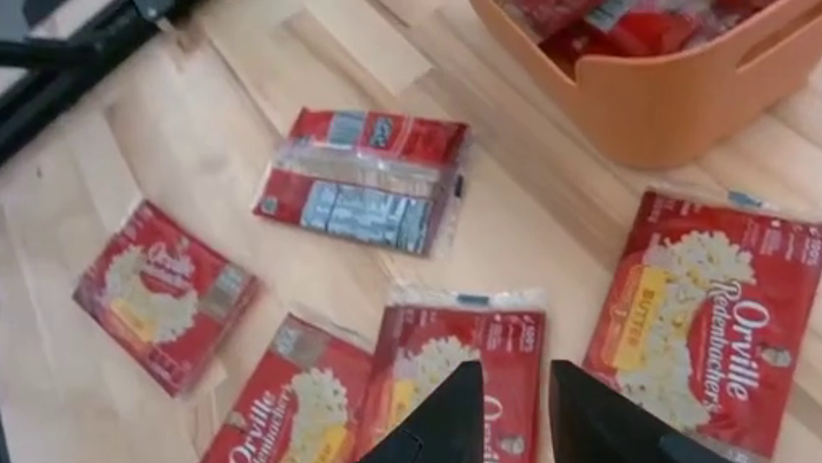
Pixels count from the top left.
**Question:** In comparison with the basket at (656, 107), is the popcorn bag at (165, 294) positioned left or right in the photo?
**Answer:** left

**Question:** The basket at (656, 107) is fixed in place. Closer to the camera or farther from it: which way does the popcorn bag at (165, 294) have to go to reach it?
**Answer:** closer

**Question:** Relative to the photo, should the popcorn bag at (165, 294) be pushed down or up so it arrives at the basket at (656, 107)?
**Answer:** up

